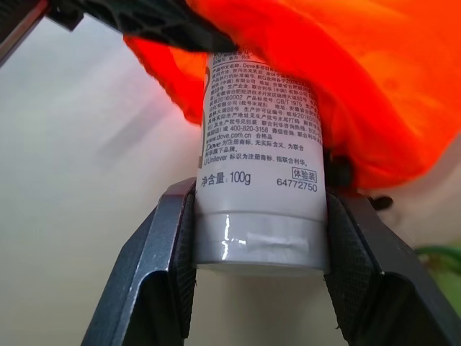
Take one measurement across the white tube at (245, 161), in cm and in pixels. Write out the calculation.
Physical size ≈ 3.7 cm
Opposite edges: (198, 161), (323, 163)
Size in pixels = sqrt((323 - 198)^2 + (163 - 161)^2) = 125 px
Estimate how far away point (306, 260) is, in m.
0.07
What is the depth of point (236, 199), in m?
0.07
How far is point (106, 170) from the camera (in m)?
0.16
